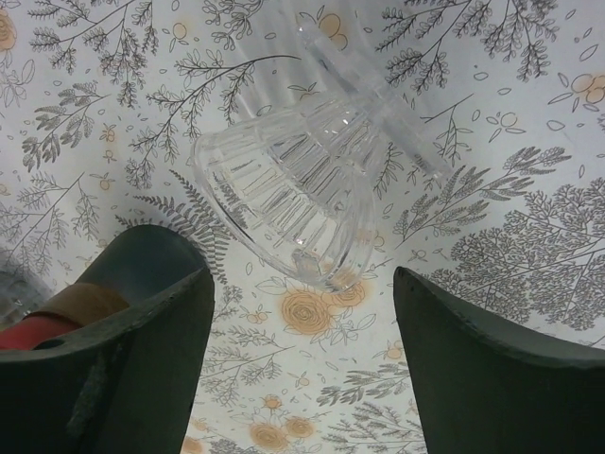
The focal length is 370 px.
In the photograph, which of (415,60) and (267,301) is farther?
(267,301)

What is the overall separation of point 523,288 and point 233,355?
0.244 meters

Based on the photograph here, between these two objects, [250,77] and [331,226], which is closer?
[250,77]

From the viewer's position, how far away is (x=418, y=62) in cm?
20.5

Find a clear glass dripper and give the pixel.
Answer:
[293, 194]

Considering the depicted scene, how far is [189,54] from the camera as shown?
0.761ft

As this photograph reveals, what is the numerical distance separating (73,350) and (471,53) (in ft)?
0.716

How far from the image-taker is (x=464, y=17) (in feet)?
0.625

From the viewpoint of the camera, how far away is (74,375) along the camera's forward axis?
0.061 metres

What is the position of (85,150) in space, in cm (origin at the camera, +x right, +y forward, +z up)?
(-16.9, 28.1, 6.1)

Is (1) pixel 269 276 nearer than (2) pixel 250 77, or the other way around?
(2) pixel 250 77

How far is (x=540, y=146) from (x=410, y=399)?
0.222 metres

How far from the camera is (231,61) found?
0.228 m

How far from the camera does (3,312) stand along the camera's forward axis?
12.90 inches

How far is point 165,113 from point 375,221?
0.529ft

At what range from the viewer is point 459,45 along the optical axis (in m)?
0.197

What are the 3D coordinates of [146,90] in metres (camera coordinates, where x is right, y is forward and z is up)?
(-0.108, 0.249, 0.095)

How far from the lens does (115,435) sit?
75 mm
